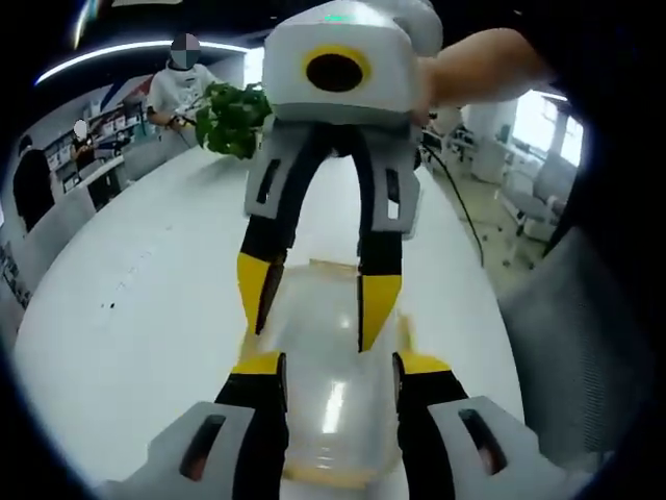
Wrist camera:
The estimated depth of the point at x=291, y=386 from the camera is 7 inches.
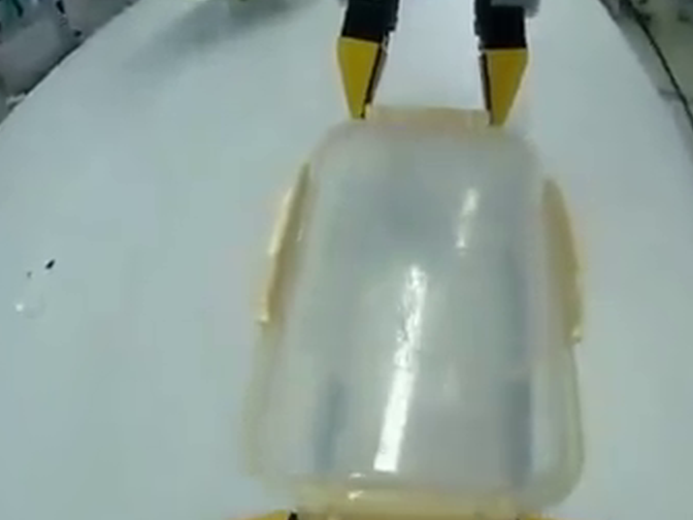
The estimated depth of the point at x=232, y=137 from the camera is 16 inches.
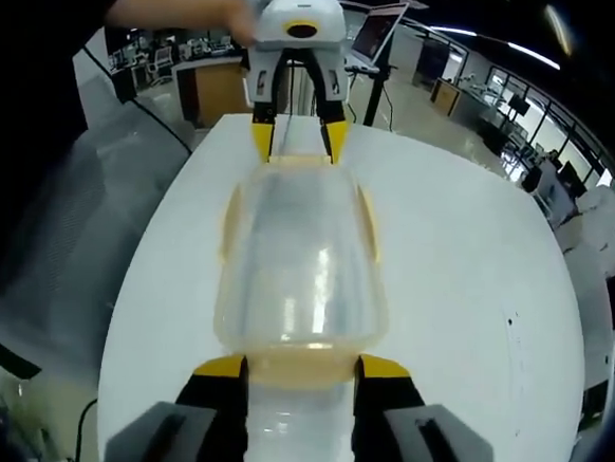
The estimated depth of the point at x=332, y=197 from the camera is 10 inches.
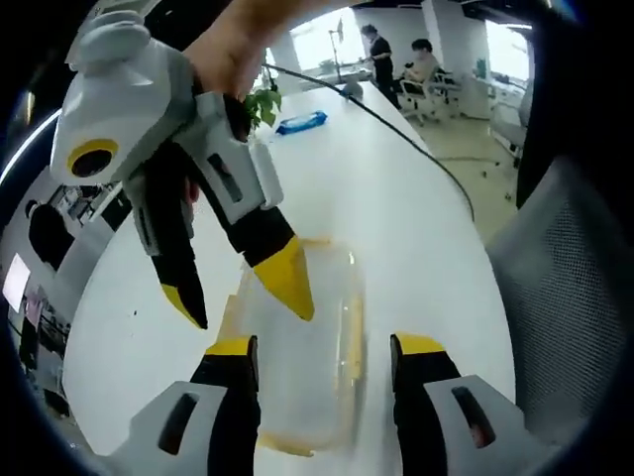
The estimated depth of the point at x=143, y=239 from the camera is 4 inches.
